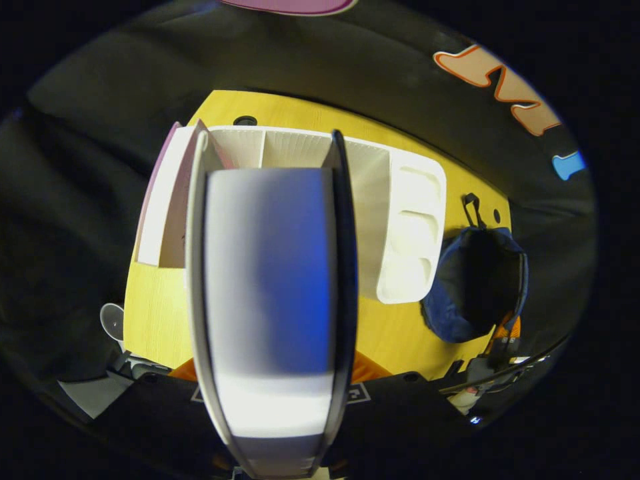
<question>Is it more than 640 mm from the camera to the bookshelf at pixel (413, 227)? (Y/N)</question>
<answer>N</answer>
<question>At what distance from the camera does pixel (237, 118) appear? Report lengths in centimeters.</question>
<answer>around 40.2 cm</answer>
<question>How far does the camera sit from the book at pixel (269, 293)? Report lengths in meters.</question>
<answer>around 0.065 m</answer>
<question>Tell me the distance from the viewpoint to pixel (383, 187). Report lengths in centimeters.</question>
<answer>around 28.2 cm</answer>
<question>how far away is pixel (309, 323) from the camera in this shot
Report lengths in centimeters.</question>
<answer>around 6.6 cm</answer>
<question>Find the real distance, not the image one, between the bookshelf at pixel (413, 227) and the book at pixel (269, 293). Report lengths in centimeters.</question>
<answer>around 27.0 cm</answer>
